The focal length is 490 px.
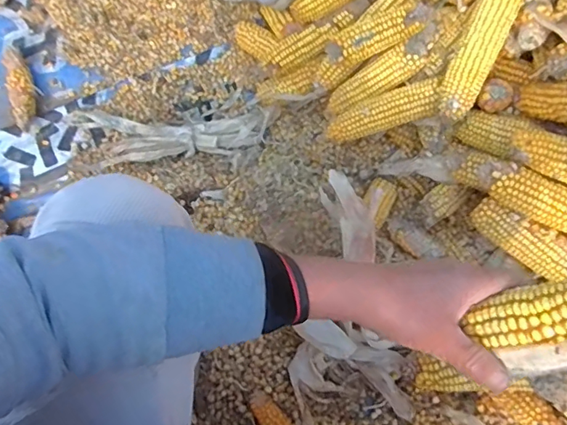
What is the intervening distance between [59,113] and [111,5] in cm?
22.7

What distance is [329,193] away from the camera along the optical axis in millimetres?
742

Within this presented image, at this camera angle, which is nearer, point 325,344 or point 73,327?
point 73,327

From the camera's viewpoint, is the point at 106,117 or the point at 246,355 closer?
the point at 246,355

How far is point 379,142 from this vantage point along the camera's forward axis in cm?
77.4

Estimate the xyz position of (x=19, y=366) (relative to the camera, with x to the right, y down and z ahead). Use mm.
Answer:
(-138, 80, 252)

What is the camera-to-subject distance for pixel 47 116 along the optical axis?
2.702ft

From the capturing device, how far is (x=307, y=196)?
0.729 m

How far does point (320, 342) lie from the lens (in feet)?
2.104

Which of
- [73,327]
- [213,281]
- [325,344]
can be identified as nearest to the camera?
[73,327]

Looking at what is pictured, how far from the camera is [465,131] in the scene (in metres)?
0.658

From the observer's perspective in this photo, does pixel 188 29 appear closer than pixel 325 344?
No

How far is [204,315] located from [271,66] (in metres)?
0.537

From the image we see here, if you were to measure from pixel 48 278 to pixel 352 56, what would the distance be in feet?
1.723

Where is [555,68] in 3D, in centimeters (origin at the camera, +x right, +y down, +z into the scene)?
(31.4, -16.7, 58.1)

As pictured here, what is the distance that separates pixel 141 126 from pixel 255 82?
0.703ft

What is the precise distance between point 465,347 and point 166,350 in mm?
197

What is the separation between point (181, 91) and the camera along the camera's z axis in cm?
85.2

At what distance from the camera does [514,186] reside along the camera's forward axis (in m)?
0.576

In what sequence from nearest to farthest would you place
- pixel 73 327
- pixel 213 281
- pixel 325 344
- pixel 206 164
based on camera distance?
pixel 73 327
pixel 213 281
pixel 325 344
pixel 206 164

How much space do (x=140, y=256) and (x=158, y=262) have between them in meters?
0.012

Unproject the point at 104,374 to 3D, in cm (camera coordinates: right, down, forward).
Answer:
(-14.1, 12.8, 38.2)

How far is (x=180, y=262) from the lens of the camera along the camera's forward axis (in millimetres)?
309
